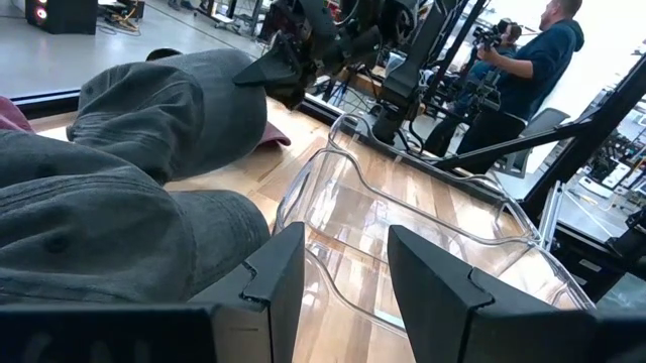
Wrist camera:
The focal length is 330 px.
The separation between the fingertips and the grey hat at <108, 240> measures 17.7 centimeters.
